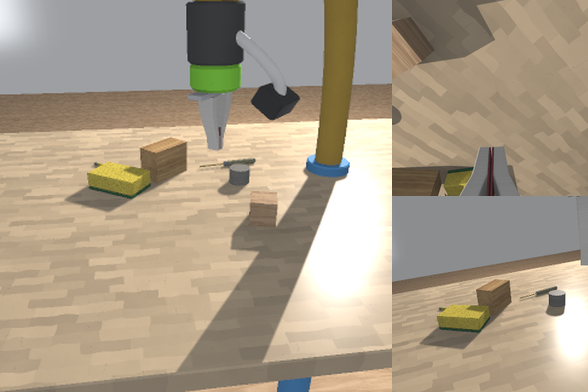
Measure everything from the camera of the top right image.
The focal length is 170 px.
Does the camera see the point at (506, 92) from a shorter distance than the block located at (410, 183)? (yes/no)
yes

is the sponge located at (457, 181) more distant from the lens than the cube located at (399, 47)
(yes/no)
yes

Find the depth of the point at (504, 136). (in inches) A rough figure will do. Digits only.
12

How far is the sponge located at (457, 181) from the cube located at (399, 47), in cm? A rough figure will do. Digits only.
25

